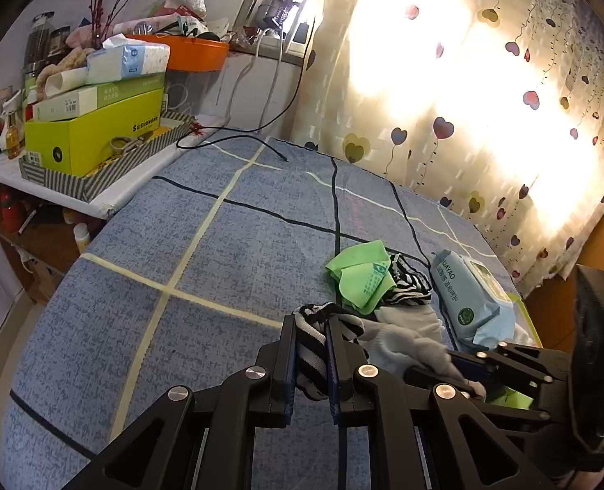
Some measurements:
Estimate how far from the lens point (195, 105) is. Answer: about 21.8 inches
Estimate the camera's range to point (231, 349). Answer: about 7.1 inches
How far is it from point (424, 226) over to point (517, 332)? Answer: about 11.5 inches
